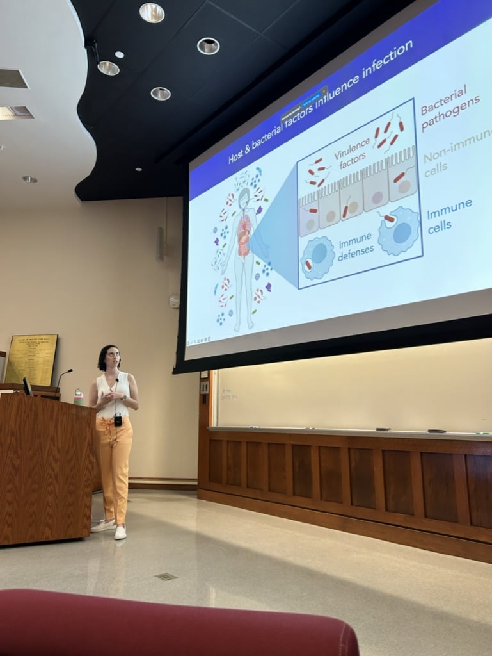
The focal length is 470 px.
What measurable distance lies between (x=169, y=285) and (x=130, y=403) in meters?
2.44

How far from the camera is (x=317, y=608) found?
1879 millimetres

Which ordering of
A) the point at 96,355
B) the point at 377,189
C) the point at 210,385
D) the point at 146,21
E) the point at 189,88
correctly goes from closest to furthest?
1. the point at 377,189
2. the point at 146,21
3. the point at 189,88
4. the point at 210,385
5. the point at 96,355

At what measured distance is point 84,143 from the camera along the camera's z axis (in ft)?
15.0

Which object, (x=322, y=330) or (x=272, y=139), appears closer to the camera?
(x=322, y=330)

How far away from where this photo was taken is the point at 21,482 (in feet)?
9.14

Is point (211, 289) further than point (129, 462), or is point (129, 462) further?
point (129, 462)

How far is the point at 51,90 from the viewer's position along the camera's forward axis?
3857 mm

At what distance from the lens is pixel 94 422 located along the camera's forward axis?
3.29 m

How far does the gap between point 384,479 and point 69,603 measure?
2.96 metres

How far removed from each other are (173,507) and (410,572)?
235 cm

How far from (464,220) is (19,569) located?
2662mm

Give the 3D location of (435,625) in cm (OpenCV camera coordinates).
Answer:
(70, 110, 175)

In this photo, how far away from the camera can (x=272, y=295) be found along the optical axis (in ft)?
9.37

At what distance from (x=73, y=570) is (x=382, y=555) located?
1679 mm

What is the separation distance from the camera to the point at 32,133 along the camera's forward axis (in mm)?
4445

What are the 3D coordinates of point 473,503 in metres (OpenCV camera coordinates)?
(1.28, 0.98, 2.65)

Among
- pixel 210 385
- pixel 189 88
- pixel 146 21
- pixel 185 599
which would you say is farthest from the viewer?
pixel 210 385

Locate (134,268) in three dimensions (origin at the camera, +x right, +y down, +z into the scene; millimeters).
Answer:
(-1355, -716, 5707)

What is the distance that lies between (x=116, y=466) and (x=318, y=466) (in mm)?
1478

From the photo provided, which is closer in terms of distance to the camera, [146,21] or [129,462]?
[146,21]

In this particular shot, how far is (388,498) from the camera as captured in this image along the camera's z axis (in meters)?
3.07

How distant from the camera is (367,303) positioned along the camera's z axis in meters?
2.31
